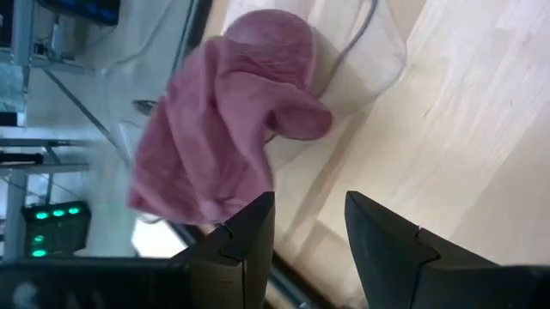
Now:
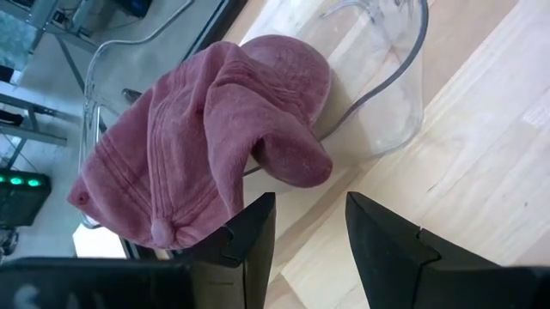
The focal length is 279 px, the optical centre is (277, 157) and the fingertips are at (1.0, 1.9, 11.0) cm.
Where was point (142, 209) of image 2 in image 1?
[189, 197]
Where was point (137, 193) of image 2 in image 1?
[181, 185]
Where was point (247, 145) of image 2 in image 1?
[261, 119]
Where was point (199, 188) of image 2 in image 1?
[231, 165]
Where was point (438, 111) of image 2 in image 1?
[420, 39]
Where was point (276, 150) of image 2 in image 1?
[286, 116]
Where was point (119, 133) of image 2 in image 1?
[150, 140]
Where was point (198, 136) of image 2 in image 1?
[217, 123]
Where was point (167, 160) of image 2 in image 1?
[197, 151]
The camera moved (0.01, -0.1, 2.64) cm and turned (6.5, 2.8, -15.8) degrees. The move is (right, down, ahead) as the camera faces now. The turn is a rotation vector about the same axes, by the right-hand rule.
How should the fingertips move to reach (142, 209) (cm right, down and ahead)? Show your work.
In image 1: (189, 197)
Lens distortion: small
With the camera's turn undone = (189, 197) rotated by (-6.5, -2.8, 15.8) degrees = (160, 202)
Shift in x = 160 - 142 = 18 px
Pixels from centre = 160 - 277 = -117 px
Depth = (focal length × move right - pixels from centre × move ahead) / shift = (279 × 0.01 - (-117) × 2.64) / 18 = (2.79 - (-308.88)) / 18 = 311.67 / 18 = 17.3 cm
Right of the camera = (x - centre x) × depth / focal length = (142 - 277) × 17.3 / 279 = -8.4 cm
Down from the camera = (y - centre y) × depth / focal length = (209 - 157) × 17.3 / 279 = 3.2 cm
Offset = (right, down, depth) - fingertips = (-8.4, 3.2, 17.3) - (1.0, 1.9, 11.0) = (-9.4, 1.3, 6.3) cm
Between the fingers? no
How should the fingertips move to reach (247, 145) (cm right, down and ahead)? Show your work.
In image 1: (261, 119)
Lens distortion: small
With the camera's turn undone = (261, 119) rotated by (-6.5, -2.8, 15.8) degrees = (254, 146)
Shift in x = 254 - 247 = 7 px, too small to triangulate
Depth by eye ≈ 11.8 cm
Right of the camera = (x - centre x) × depth / focal length = (247 - 277) × 11.8 / 279 = -1.3 cm
Down from the camera = (y - centre y) × depth / focal length = (145 - 157) × 11.8 / 279 = -0.5 cm
Offset = (right, down, depth) - fingertips = (-1.3, -0.5, 11.8) - (1.0, 1.9, 11.0) = (-2.3, -2.4, 0.8) cm
Between the fingers? no
